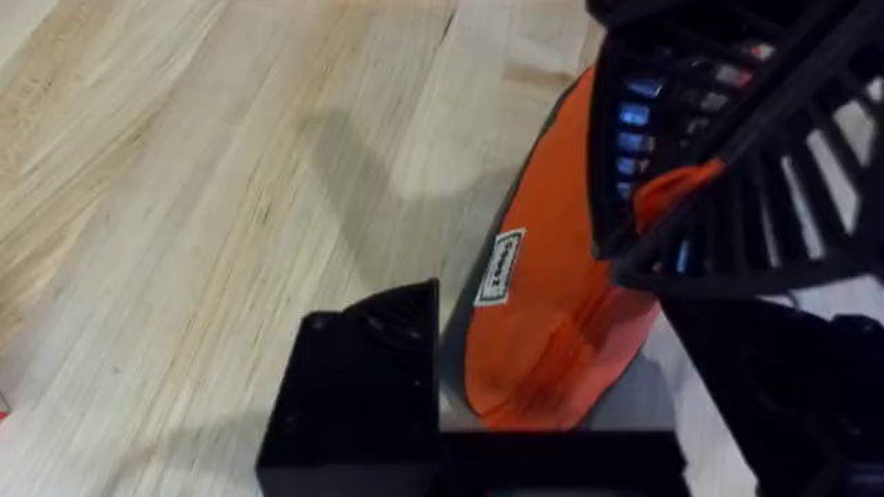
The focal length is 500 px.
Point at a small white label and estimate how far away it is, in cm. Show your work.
Pixel: (492, 296)
Edge pixels: (489, 305), (514, 231)
Span in the image = √((514 - 489)² + (305 - 231)²) = 78 px
Actual span ≈ 3.5 cm
Depth = focal length × actual span / span in the image = 500 × 3.5 / 78 = 22.4 cm
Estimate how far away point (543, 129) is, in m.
0.307
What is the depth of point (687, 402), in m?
0.258
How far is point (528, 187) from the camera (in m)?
0.238
